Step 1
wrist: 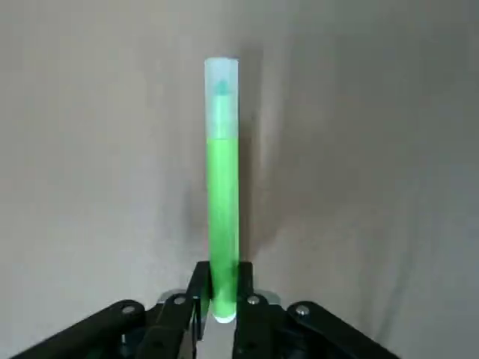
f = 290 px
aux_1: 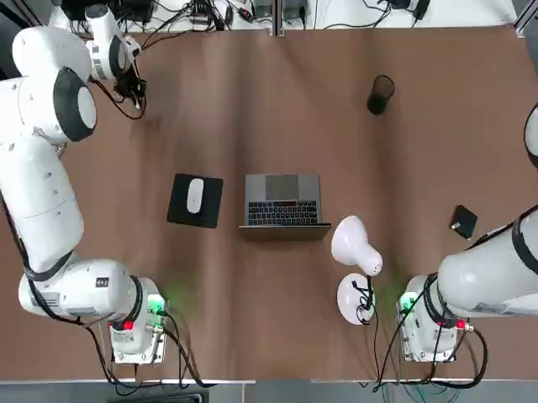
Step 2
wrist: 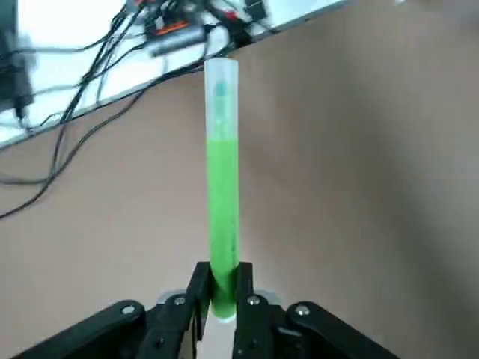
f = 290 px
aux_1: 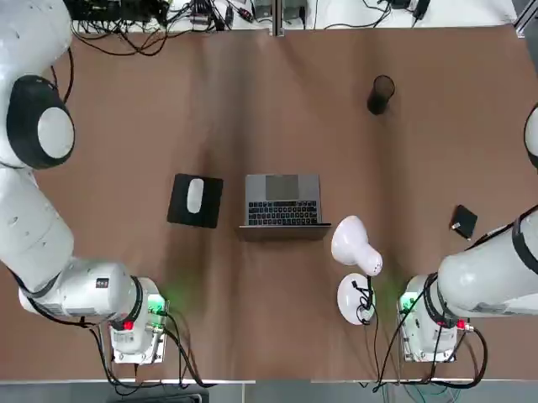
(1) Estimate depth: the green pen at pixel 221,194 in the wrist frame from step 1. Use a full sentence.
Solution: The picture puts the green pen at pixel 221,194 in the wrist frame from step 1 at a depth of 0.134 m.
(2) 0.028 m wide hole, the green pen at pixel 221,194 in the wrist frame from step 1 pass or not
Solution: yes
